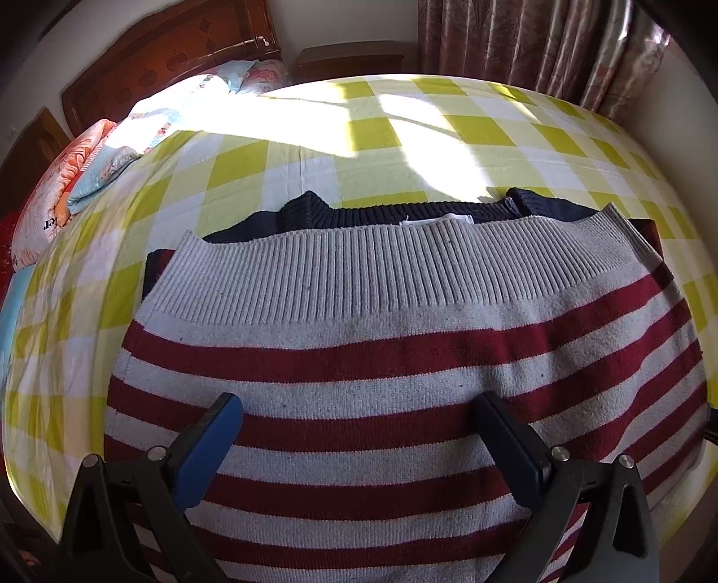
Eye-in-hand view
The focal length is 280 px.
Question: For the spot at pixel x=317, y=526 and the spot at pixel x=150, y=217, which is farther from the camera?
Answer: the spot at pixel x=150, y=217

Question: Checking: how far is the spot at pixel x=150, y=217 from the bed at x=278, y=180? Round it. Say it as you would aloud.
Answer: thirteen centimetres

Question: How far is the spot at pixel x=514, y=235 located from the spot at pixel x=307, y=244? Round it. Say it as you would aloud.
Answer: twelve centimetres

Question: I want the one farther from the camera, the spot at pixel x=167, y=432 or the bed at x=278, y=180.
Answer: the bed at x=278, y=180

Question: From this vantage point, how far off is the spot at pixel x=493, y=99? Round it. Say it as you would aloud.
Answer: twenty-three centimetres

Question: What's the z-distance of the spot at pixel x=514, y=235 from the camera? Round it. Say it as you would aloud.
Answer: fourteen centimetres

Question: Camera distance of the spot at pixel x=451, y=374? Round it. Say it as you would aloud.
Answer: twelve centimetres

Question: What depth would a depth sensor at the camera report for the spot at pixel x=307, y=244? Round it. Say it as you would aloud.
Answer: fifteen centimetres

